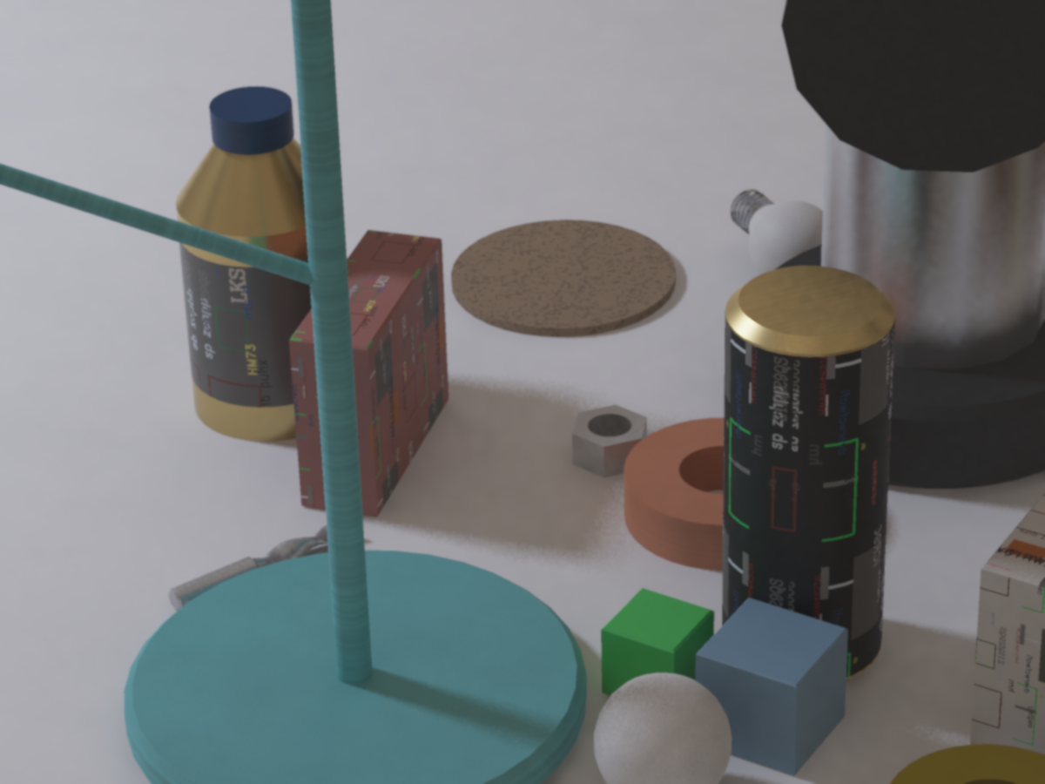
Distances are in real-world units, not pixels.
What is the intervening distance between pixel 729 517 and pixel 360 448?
0.523 ft

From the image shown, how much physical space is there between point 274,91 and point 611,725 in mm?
301

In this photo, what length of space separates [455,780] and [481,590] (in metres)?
0.10

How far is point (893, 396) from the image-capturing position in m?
1.11

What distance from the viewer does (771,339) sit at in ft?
3.14

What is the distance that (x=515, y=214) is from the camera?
131.5 cm

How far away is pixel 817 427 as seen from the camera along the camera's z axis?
967mm

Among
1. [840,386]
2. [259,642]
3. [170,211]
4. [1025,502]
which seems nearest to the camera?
[840,386]

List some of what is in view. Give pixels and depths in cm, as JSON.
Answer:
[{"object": "nut", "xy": [606, 439], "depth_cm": 113.5}, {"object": "box", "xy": [382, 364], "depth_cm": 110.1}]

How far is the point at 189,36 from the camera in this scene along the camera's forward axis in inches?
58.23

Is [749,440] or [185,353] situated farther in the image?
[185,353]

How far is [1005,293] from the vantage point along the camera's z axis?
3.672 feet

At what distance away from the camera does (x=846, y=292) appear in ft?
3.21

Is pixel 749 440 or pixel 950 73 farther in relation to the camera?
pixel 950 73

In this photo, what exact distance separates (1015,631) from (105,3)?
0.70m

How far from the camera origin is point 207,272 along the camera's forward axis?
44.65 inches

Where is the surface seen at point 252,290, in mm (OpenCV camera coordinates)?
(-98, -37, 1132)

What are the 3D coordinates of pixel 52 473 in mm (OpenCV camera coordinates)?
(-173, 30, 1150)
